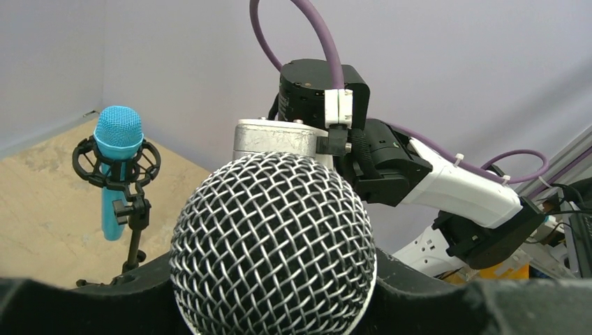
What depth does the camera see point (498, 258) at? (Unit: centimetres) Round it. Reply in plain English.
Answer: The range from the camera to point (498, 258) is 42 cm.
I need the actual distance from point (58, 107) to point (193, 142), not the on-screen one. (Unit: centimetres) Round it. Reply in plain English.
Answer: distance from point (58, 107) to point (193, 142) is roughly 32 cm
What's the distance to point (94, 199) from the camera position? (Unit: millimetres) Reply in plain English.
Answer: The distance from the camera to point (94, 199) is 626 mm.
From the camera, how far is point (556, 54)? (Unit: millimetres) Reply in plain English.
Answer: The distance between the lens and point (556, 54) is 511 mm.
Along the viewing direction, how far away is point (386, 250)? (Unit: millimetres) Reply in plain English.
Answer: The camera is separated from point (386, 250) by 850 mm.
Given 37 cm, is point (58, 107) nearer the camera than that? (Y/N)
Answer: N
